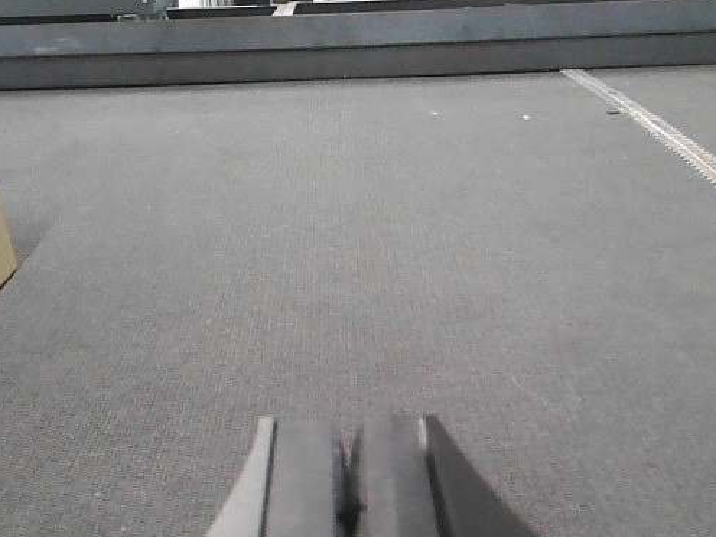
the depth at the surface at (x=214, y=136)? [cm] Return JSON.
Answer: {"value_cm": 74.5}
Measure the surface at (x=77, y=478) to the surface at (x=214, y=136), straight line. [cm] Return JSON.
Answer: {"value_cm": 50.0}
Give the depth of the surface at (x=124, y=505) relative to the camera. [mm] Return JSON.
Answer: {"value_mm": 287}
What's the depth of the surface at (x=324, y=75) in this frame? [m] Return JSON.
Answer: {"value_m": 0.957}
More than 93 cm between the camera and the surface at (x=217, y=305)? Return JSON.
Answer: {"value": false}
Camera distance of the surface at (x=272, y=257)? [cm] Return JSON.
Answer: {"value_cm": 49.0}
